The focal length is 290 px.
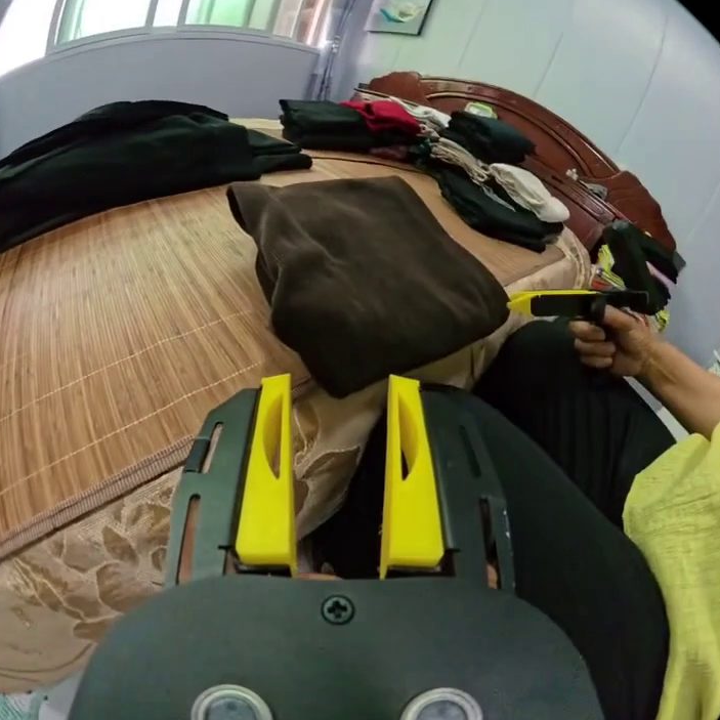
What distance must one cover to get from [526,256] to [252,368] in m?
0.885

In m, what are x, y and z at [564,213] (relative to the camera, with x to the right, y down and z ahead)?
(0.889, -0.644, 0.997)

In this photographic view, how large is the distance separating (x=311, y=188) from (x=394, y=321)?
23.6cm

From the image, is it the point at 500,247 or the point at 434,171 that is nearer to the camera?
the point at 500,247

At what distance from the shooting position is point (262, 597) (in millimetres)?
42

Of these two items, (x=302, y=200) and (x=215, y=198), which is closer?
(x=302, y=200)

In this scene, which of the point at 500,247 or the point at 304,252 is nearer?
the point at 304,252

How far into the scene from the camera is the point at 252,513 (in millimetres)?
65

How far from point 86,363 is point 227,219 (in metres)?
0.328

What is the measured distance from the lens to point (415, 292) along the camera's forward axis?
30.0 centimetres

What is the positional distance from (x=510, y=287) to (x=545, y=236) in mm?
592

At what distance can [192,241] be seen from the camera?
0.357 m

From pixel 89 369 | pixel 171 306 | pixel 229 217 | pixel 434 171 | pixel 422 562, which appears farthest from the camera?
pixel 434 171

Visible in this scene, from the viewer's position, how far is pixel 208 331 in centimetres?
26.0

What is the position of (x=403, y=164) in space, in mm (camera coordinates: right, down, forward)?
(215, -918, 1194)

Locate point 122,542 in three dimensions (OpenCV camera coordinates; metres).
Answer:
(-0.163, 0.123, 0.130)

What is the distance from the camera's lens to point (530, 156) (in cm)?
123.4

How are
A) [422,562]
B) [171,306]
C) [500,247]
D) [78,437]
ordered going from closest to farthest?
[422,562] < [78,437] < [171,306] < [500,247]

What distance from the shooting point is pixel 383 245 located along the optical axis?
1.086ft

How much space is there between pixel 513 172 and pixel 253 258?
3.696 ft

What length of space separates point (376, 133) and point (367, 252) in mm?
1138

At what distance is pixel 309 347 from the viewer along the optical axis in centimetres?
23.5

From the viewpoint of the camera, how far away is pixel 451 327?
29.7 cm
